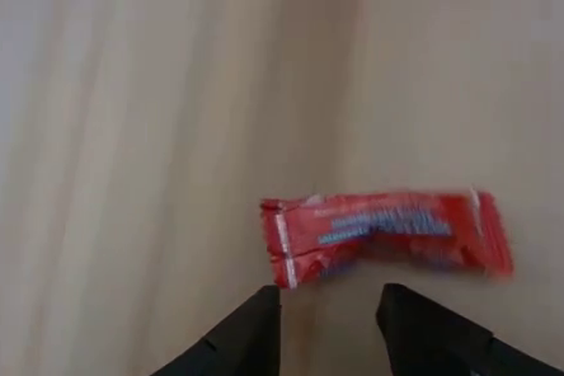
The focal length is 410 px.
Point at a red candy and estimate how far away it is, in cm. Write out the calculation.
Pixel: (435, 229)
Edges: (267, 244), (502, 230)
Size in pixels = sqrt((502 - 267)**2 + (244 - 230)**2) = 235 px
True size ~ 5.7 cm
Distance from the camera = focal length * true size / size in pixels = 410 * 5.7 / 235 = 9.9 cm
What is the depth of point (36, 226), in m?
0.130
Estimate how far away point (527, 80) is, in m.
0.110
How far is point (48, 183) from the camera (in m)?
0.132
